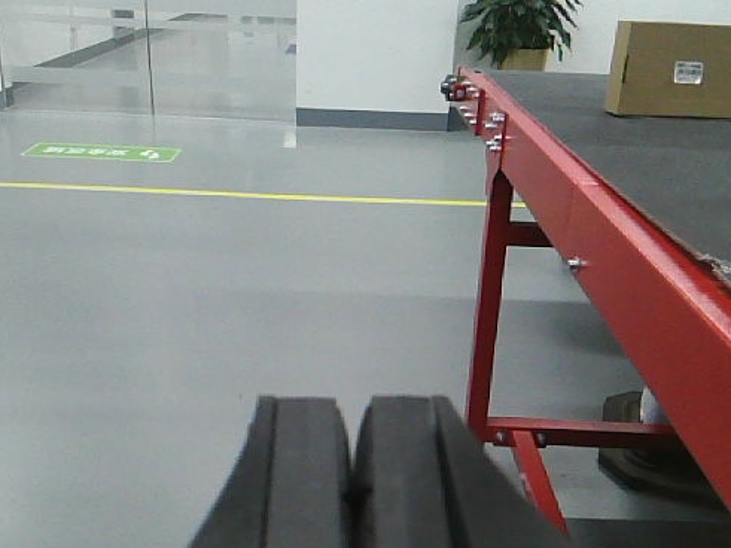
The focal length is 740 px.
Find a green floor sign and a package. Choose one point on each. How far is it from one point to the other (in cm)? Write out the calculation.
Green floor sign: pixel (130, 154), depth ≈ 367.1 cm
Package: pixel (672, 69), depth ≈ 123.2 cm
Offset in the image plane ≈ 164.1 cm
Depth offset = 367.1 − 123.2 = 243.9 cm
Straight-line distance = √(offset in the image plane² + depth offset²) = √(164.1² + 243.9²) = 294.0 cm
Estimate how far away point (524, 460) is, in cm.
138.5
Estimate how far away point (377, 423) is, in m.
0.111
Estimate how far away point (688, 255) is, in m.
0.652
